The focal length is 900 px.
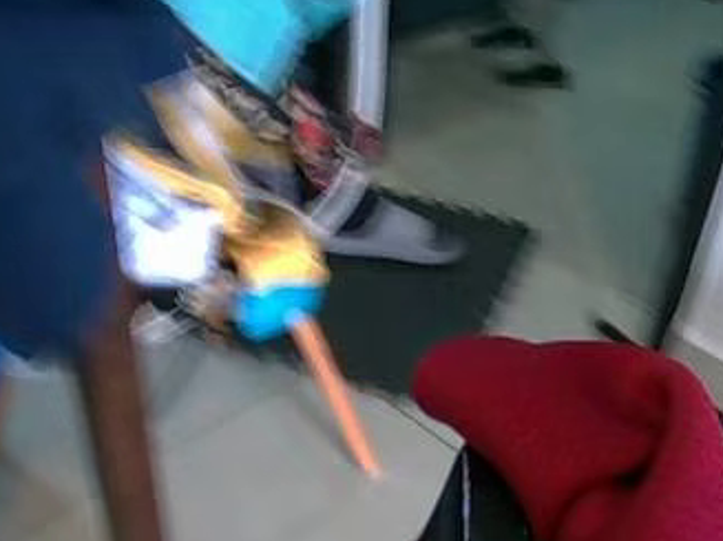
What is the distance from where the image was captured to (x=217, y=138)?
80.1 cm

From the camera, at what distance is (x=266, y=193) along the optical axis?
0.841 metres

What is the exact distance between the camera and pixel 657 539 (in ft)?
0.225

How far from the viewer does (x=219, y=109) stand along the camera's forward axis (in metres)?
0.798

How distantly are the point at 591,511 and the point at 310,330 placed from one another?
918 millimetres

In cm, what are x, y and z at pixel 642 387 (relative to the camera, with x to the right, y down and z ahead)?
(2.7, 1.1, 8.4)

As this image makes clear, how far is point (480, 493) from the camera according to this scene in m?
0.082

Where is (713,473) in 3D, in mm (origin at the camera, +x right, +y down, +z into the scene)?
(30, 18, 74)

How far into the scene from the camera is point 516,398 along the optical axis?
91mm

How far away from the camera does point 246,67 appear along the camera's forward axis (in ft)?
2.658

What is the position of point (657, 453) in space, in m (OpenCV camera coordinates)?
(0.027, 0.017, 0.078)

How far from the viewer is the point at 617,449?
0.262 ft

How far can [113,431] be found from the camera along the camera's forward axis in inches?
30.20
